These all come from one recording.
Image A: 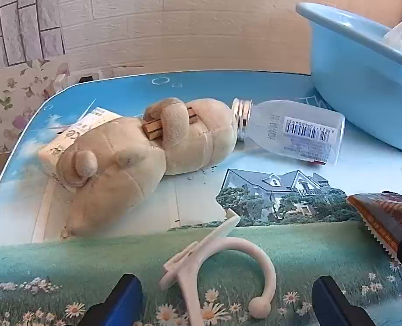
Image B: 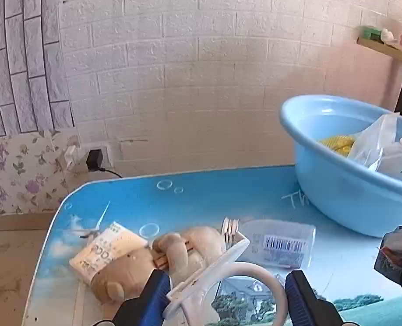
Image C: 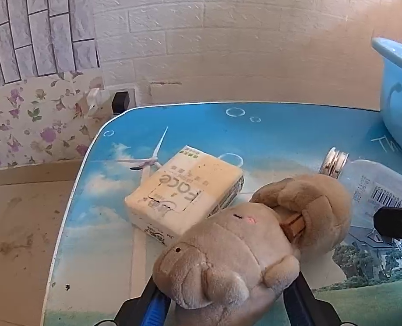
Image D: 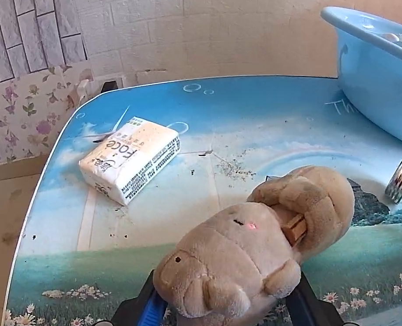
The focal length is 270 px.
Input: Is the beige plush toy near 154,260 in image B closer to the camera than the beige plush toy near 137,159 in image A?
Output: no
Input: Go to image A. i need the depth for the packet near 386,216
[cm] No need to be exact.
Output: 12
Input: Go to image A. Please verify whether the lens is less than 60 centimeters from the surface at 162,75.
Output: yes
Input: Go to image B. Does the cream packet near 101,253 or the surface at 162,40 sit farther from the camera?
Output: surface at 162,40
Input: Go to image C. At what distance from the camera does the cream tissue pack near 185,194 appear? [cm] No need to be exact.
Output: 15
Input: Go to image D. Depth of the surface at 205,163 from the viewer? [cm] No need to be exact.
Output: 20
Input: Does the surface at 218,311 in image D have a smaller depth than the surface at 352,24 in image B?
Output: yes
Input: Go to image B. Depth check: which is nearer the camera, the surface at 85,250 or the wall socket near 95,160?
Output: surface at 85,250
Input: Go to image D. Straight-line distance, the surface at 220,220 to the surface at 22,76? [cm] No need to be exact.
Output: 95
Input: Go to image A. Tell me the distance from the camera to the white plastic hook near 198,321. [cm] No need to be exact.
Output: 10
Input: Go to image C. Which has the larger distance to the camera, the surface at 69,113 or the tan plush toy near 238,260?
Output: surface at 69,113
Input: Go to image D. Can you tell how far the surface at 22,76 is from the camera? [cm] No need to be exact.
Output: 74
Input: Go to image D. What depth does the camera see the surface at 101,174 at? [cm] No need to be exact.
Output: 17
